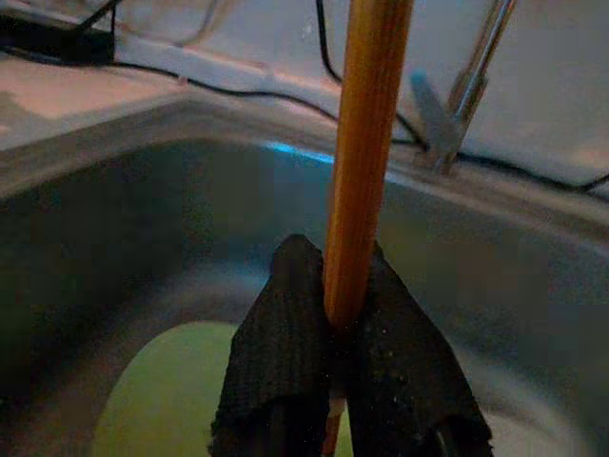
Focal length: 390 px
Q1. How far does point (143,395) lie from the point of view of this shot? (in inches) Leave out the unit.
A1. 10.7

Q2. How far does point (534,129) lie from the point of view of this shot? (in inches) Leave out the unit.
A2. 14.7

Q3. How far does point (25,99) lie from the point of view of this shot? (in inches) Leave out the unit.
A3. 12.5

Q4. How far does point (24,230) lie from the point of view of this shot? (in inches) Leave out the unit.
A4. 8.6

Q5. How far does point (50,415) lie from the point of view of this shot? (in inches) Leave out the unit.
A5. 9.9

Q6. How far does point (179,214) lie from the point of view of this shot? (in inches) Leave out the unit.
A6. 13.5

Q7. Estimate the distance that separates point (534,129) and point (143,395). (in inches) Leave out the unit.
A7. 16.5

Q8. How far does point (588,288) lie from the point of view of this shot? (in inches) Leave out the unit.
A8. 12.0

